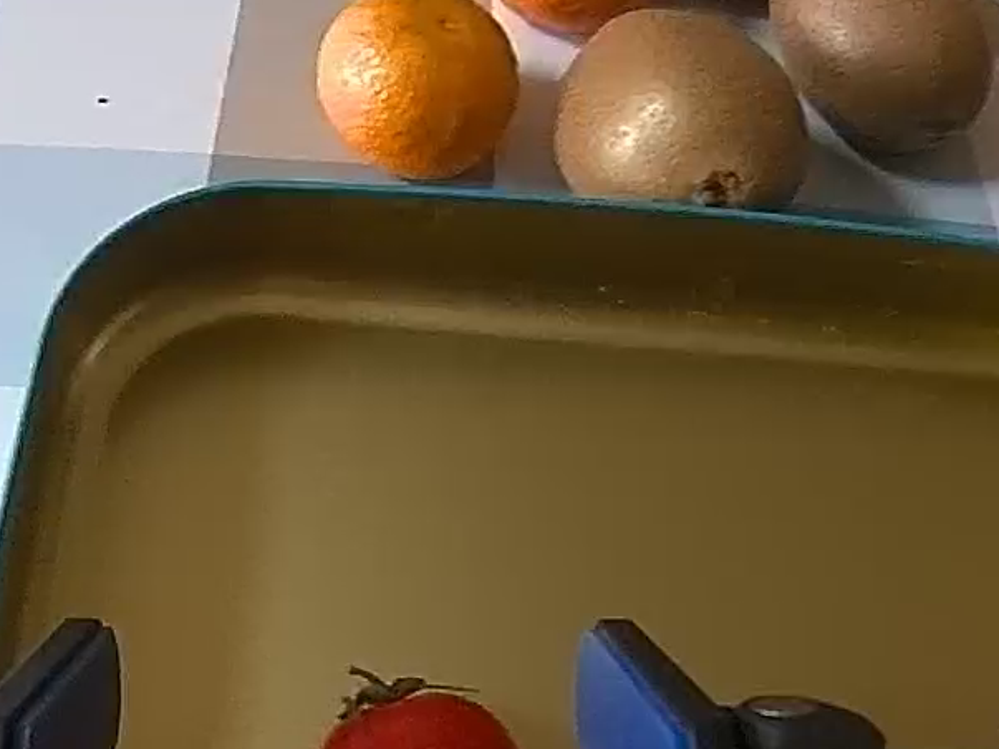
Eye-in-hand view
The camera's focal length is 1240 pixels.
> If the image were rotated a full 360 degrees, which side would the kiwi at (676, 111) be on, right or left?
right
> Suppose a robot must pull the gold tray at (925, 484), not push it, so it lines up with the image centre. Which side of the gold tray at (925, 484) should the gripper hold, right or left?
left
